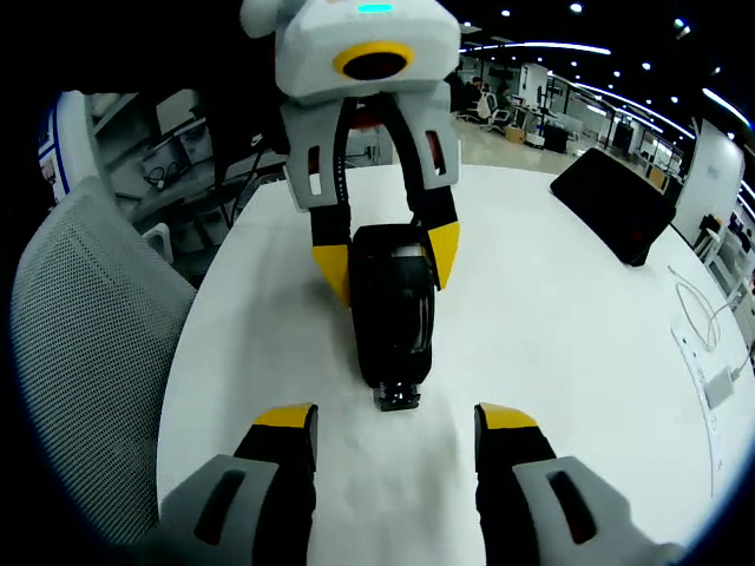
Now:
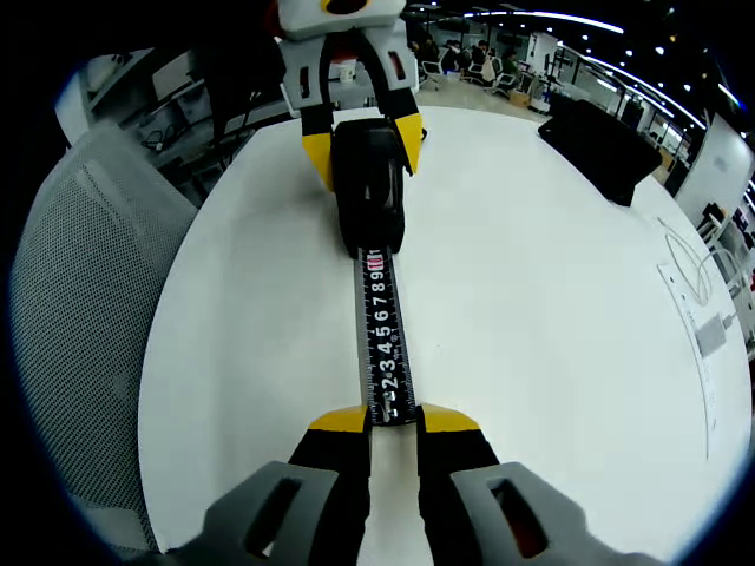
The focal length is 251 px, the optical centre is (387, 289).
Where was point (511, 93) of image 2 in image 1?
[506, 129]
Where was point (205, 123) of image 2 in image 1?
[207, 164]
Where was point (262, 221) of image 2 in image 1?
[271, 317]
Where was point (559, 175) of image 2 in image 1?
[575, 240]
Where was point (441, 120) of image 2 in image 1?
hidden
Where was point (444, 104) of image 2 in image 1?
hidden
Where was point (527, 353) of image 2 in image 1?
hidden
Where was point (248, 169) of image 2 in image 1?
[251, 240]
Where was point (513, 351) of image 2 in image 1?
hidden
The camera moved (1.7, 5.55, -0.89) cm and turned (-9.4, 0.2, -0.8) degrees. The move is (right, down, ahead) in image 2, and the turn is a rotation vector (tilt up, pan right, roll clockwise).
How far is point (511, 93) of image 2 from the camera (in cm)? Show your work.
Match in image 1: (506, 129)
Lens distortion: too large to triangulate
Estimated depth ≈ 283.4 cm
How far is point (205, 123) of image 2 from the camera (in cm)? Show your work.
Match in image 1: (207, 164)
Lens distortion: too large to triangulate
Estimated depth ≈ 76.4 cm
